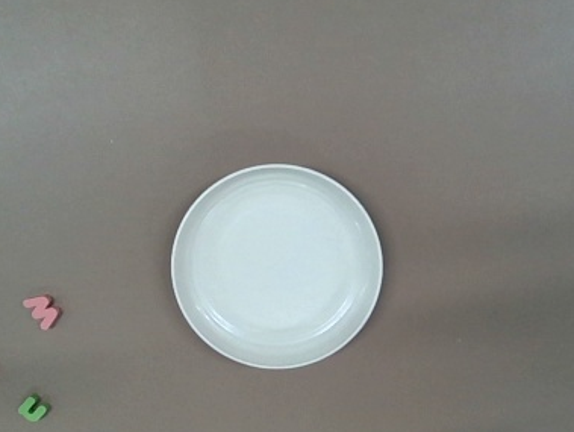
depth of the beige plate at 277,266: 570 mm.
distance between the beige plate at 277,266 and the spot at 467,72: 251 mm.
camera range to the spot at 467,72: 545 mm.
depth reading for the spot at 214,237: 565 mm.
